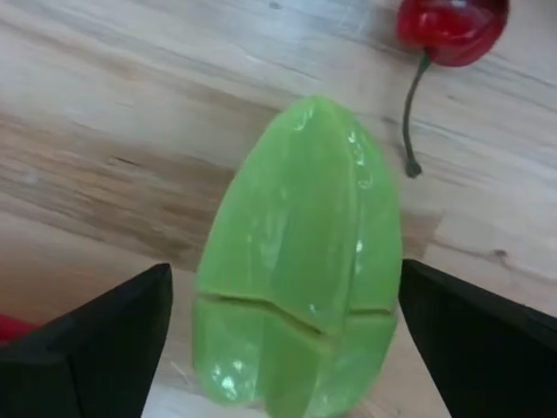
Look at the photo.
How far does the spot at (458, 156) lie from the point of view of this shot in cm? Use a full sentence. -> Measured from the camera, the spot at (458, 156) is 11.6 centimetres away.
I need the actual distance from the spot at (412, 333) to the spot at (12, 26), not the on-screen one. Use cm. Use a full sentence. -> The distance from the spot at (412, 333) to the spot at (12, 26) is 13.3 centimetres.
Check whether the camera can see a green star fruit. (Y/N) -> Y
